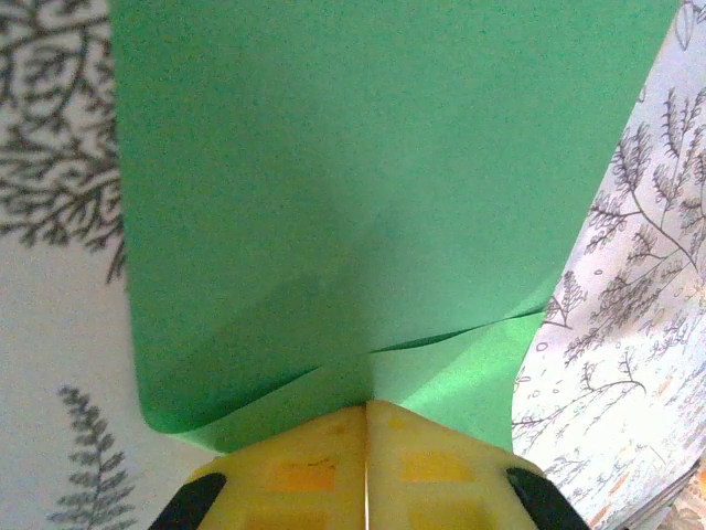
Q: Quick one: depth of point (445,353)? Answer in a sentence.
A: In camera coordinates, point (445,353) has a depth of 3.9 inches.
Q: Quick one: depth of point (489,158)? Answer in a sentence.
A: In camera coordinates, point (489,158) has a depth of 3.1 inches.
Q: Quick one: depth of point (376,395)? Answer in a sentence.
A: In camera coordinates, point (376,395) has a depth of 3.6 inches.
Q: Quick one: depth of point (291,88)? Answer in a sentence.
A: In camera coordinates, point (291,88) has a depth of 2.1 inches.
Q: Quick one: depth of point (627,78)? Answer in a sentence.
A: In camera coordinates, point (627,78) has a depth of 3.6 inches.
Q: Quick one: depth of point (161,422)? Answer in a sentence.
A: In camera coordinates, point (161,422) has a depth of 2.5 inches.
